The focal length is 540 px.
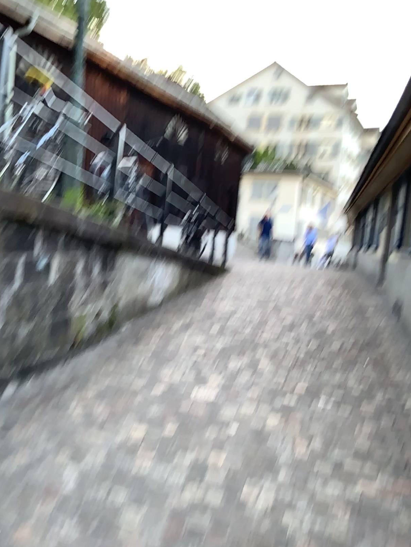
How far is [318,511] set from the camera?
2.53 m

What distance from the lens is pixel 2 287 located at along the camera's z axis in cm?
336

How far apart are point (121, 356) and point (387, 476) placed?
2250mm

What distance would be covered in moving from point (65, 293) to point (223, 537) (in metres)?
2.48

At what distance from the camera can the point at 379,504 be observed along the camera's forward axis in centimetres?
266

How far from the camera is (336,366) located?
15.4ft

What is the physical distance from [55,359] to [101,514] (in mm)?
2014

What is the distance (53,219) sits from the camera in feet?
12.7

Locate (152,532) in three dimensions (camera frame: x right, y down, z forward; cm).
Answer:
(-22, 106, 225)

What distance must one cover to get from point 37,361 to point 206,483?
1.81 meters

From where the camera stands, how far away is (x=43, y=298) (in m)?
3.88

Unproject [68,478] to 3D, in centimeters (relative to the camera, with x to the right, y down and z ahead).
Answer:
(-64, 96, 256)

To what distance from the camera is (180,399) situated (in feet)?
12.0

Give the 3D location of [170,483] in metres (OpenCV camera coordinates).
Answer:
(-0.17, 1.00, 2.62)

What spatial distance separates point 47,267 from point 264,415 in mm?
1836

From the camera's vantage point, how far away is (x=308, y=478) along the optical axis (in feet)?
9.22

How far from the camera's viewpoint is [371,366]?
4.81 metres
